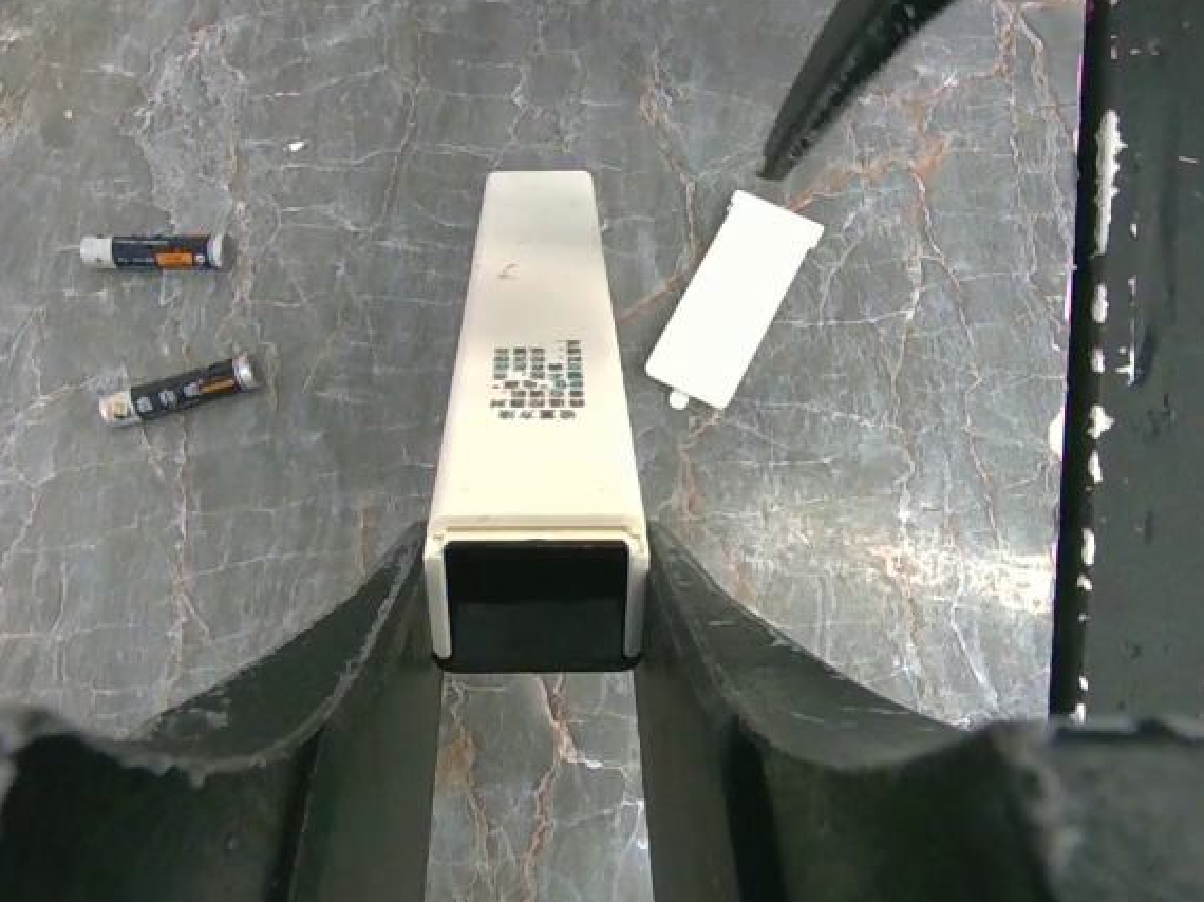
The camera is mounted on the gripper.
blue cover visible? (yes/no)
no
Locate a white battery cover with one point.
(734, 298)
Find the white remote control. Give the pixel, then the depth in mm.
(539, 396), 146mm
